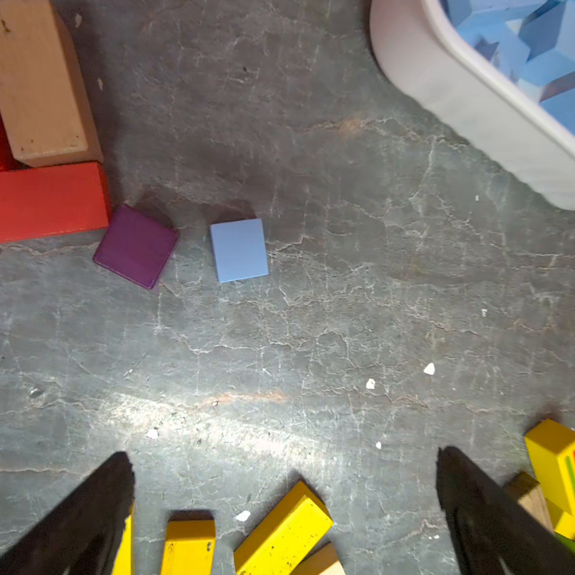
What is the two-direction offset between the gripper axis and the wood block at (22, 204)? Just 0.122m left and 0.047m up.
Sideways adjustment for the small blue block at (238, 241)? 0.026m left.
Relative to the TCP, is the purple block at (137, 245) off to the right? Yes or no? No.
Please tell me how far I should go up or down in the end effector's frame to center on the purple block at (137, 245). 0.031m up in the tool frame.
